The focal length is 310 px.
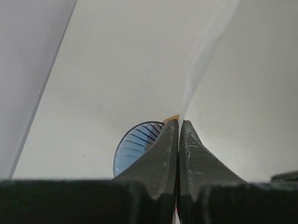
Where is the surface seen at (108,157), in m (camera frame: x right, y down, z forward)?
(-0.080, 0.089, 0.631)

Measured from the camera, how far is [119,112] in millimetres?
624

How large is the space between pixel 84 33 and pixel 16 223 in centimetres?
69.4

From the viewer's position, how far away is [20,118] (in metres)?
0.74

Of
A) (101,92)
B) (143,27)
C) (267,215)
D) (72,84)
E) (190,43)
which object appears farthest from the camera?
(72,84)

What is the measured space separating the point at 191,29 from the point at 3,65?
39.7cm

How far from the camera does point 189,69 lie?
548 millimetres

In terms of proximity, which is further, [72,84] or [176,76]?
[72,84]

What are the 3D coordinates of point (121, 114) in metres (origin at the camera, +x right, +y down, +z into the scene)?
(-0.054, 0.004, 0.622)

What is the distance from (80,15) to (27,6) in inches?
4.41

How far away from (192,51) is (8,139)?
48.1 centimetres

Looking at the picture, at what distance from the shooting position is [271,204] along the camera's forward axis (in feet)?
0.11

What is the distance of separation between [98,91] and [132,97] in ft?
0.29

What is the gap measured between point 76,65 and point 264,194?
27.31 inches

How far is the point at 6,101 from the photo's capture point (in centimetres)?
70.0

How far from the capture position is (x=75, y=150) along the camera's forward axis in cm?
67.7

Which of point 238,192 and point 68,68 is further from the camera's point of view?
point 68,68

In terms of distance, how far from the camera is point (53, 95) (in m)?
0.72

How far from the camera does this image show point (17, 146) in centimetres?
77.4

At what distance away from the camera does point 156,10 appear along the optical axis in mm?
596

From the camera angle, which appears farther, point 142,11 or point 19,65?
point 19,65

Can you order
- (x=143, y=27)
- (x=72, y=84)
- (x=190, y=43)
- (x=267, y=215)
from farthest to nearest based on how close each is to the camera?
1. (x=72, y=84)
2. (x=143, y=27)
3. (x=190, y=43)
4. (x=267, y=215)

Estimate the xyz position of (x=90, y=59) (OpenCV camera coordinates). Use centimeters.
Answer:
(-12.7, -11.5, 67.6)
